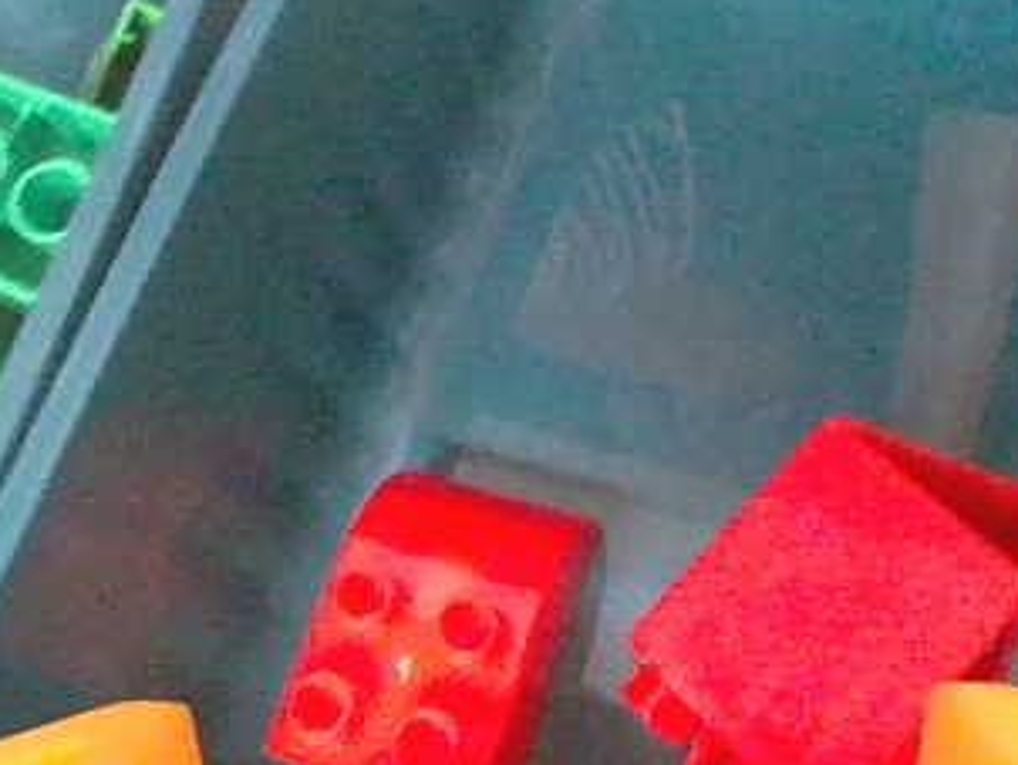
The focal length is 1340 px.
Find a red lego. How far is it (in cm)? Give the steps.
Pixel: (416, 689)
Edge pixels: (320, 603), (546, 680)
Span in the image = sqrt((546 - 320)^2 + (680 - 603)^2) = 239 px
Physical span ≈ 3.4 cm
Depth = focal length * physical span / span in the image = 1340 * 3.4 / 239 = 19.1 cm
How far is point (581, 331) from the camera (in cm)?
22.2
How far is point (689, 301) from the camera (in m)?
0.220
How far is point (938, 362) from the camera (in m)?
0.207
